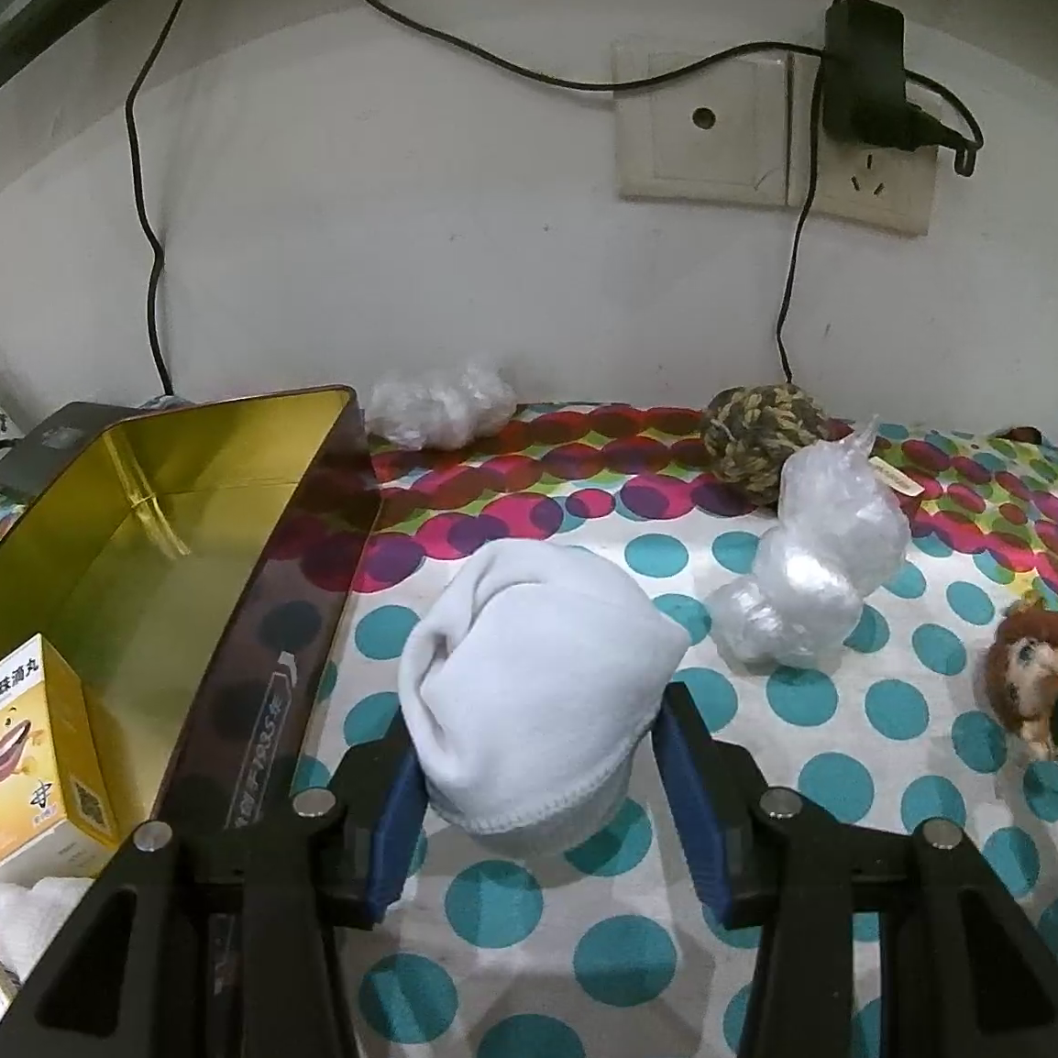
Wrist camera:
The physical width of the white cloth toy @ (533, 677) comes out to 4.9 cm.
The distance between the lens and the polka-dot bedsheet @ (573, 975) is 10.6 cm.
